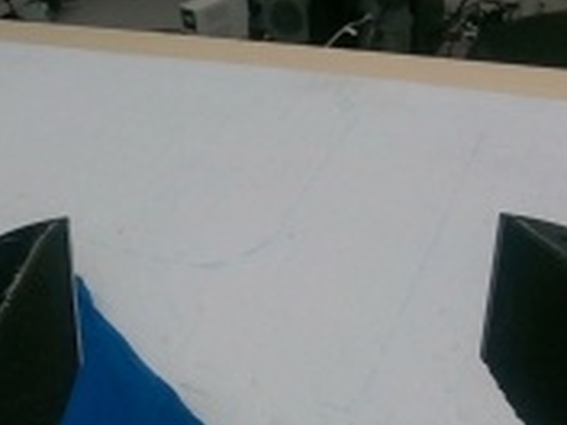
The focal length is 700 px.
Distance from camera: which is greater, the surface at [507, 143] or the surface at [420, 339]?
Answer: surface at [507, 143]
Distance from camera: which is greater, the surface at [533, 149] or the surface at [552, 46]?
Answer: surface at [552, 46]
Distance from camera: which is greater, the surface at [513, 107] or the surface at [365, 400]?
Answer: surface at [513, 107]
Not the pixel distance, the real one: how far is the surface at [69, 310] from the surface at [552, 46]? (in inches) Number only.
Answer: 40.1
